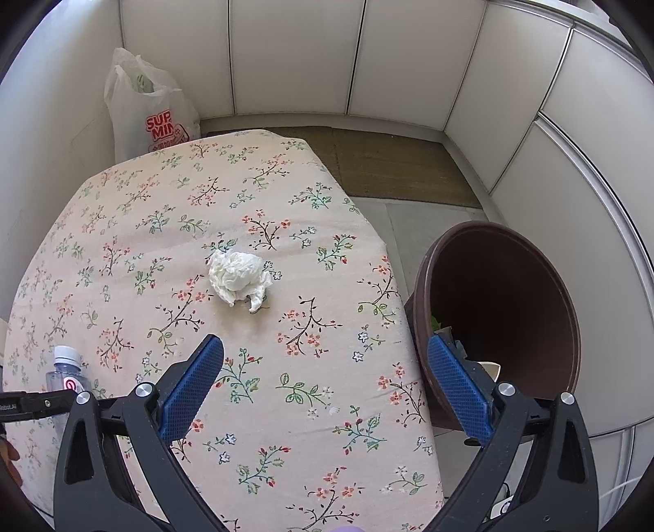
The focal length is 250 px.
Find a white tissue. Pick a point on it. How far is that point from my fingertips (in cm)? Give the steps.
Where the fingertips would meet: pixel (329, 336), depth ≈ 12.9 cm
White tissue: pixel (237, 276), depth ≈ 20.7 cm
Forward = object depth - fingertip depth = 20.7 - 12.9 = 7.8 cm
Right of the fingertips ≈ -7.8 cm
Down from the fingertips ≈ -2.9 cm
Total distance = sqrt(forward^2 + right^2 + down^2) = sqrt(7.8^2 + (-7.8)^2 + (-2.9)^2) = 11.4 cm
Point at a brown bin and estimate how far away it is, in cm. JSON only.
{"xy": [484, 281], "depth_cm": 33.4}
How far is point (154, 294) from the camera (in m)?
0.21
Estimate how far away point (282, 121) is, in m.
0.83
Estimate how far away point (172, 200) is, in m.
0.28
